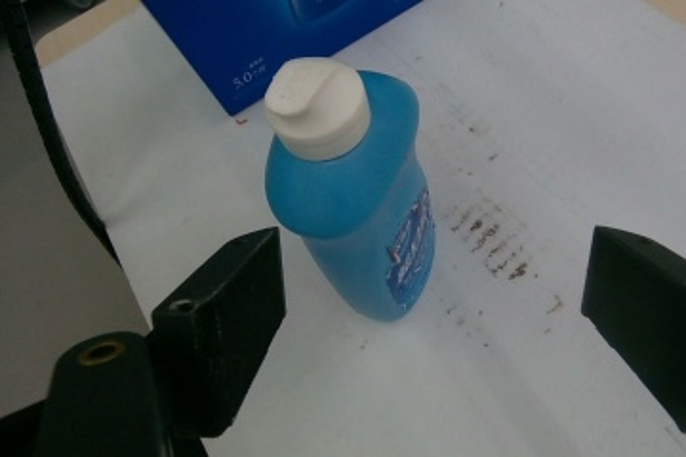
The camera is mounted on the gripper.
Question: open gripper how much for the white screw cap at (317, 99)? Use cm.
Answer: 3 centimetres

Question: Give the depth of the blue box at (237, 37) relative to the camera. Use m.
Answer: 0.32 metres

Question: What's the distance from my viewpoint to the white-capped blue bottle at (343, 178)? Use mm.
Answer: 141 millimetres

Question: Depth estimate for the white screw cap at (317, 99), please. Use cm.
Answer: 12 centimetres

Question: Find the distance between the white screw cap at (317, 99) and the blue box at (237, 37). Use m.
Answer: 0.25 metres

